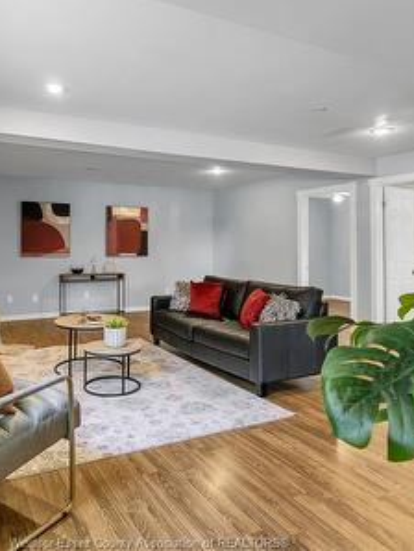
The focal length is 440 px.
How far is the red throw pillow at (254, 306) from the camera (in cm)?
420.7
